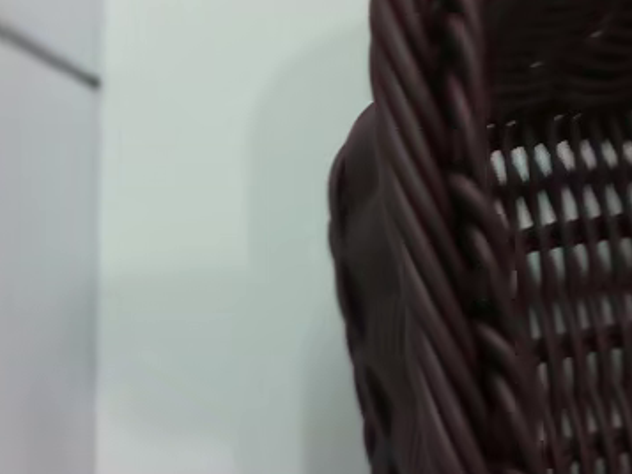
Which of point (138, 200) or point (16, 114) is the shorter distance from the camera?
Point (16, 114).
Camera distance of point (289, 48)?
Approximately 0.353 meters.
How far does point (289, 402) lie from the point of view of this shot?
Approximately 0.337 meters.
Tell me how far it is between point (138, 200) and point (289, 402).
Approximately 0.081 meters.
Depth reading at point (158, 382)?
Approximately 0.340 meters.
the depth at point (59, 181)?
Approximately 0.320 meters.
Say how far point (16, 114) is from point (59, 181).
Approximately 0.031 meters.
